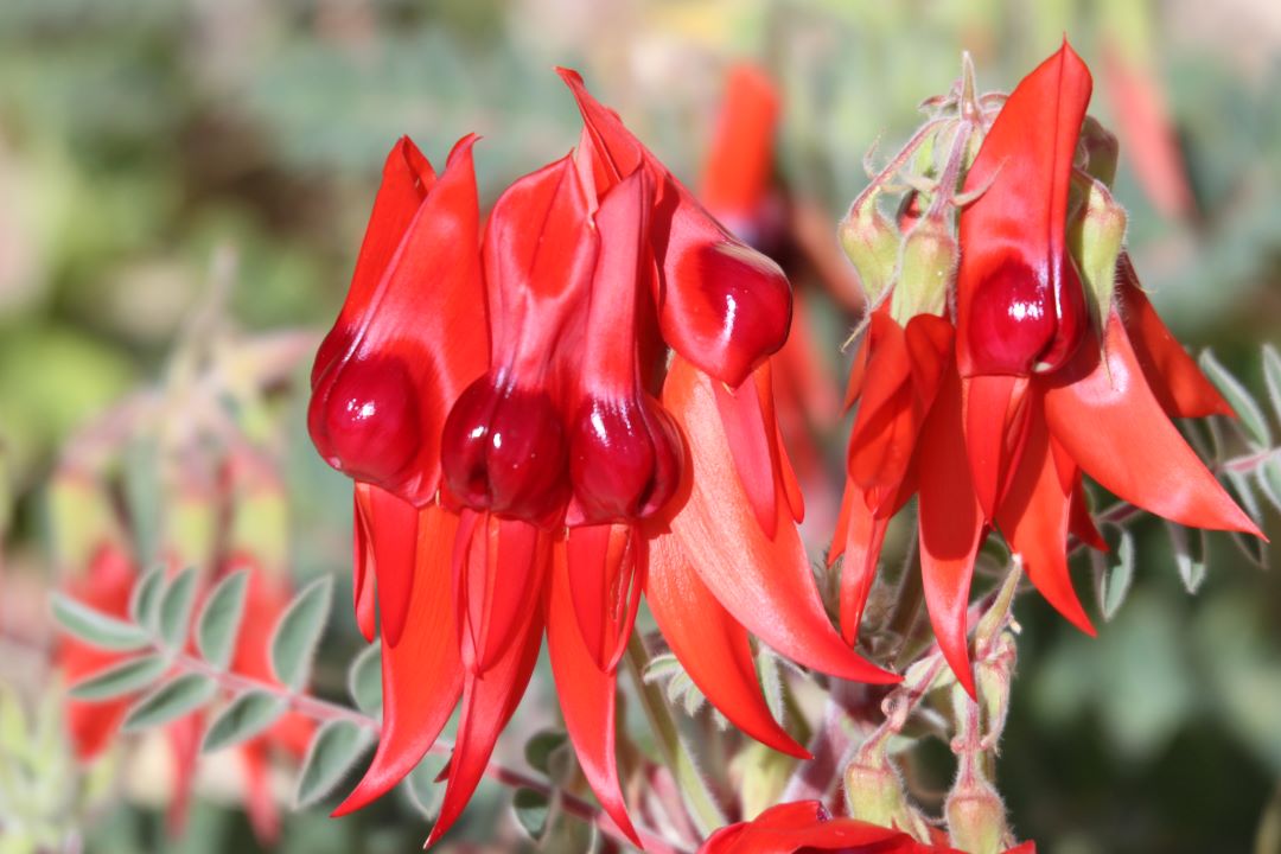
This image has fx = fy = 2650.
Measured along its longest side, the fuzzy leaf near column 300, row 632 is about 2 cm.
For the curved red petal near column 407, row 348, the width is 2 cm.
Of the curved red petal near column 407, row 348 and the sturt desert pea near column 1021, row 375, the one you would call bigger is the sturt desert pea.
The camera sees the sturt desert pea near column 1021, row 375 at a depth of 33 cm.
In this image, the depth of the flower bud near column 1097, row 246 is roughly 34 cm.
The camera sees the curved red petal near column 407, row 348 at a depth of 33 cm.
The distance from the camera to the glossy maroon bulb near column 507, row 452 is 33 cm.
